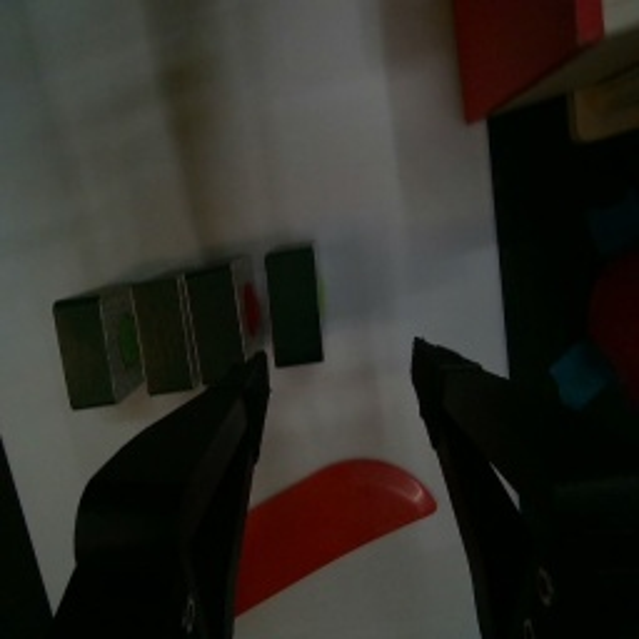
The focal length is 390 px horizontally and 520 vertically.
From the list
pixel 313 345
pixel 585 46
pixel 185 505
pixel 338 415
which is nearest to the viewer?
pixel 185 505

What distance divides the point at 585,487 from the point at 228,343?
0.126 meters

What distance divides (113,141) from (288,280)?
0.098m

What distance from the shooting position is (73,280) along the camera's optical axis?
192mm

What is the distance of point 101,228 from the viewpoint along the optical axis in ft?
0.616

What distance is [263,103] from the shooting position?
178 mm

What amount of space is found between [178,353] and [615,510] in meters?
0.146

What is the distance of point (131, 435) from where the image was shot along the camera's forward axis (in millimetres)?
205

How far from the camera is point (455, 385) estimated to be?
10.8 centimetres

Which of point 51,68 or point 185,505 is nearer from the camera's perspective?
point 185,505

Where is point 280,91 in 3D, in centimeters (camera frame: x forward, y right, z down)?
(17.7, -1.9, -7.8)

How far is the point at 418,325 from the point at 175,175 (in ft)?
0.420

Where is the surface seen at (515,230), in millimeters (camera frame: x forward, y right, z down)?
(184, 92, -32)

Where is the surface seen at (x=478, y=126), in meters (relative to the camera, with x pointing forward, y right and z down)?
(0.177, 0.071, -0.066)

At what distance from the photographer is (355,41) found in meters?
0.173

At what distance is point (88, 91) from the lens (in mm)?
178

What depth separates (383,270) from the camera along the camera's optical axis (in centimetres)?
18.9

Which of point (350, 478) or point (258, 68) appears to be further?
point (350, 478)

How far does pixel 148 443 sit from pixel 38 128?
160mm

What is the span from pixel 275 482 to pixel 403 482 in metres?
0.067

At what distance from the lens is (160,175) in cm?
18.3

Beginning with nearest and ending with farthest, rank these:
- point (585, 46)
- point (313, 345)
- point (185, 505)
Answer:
1. point (185, 505)
2. point (585, 46)
3. point (313, 345)

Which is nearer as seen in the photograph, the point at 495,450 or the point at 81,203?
the point at 495,450
